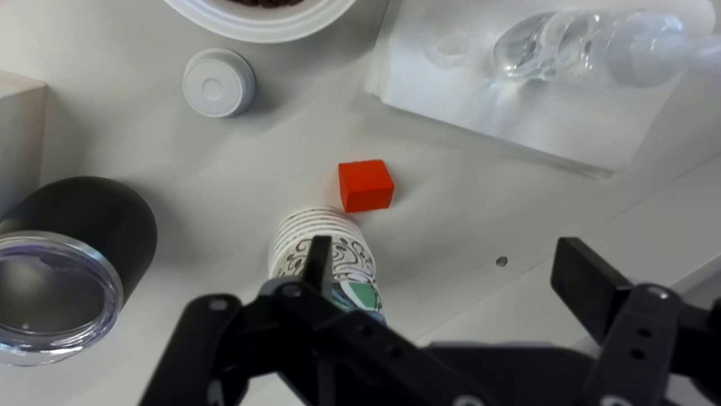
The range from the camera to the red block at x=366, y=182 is 344 millimetres.
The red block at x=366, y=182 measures 44 millimetres across.
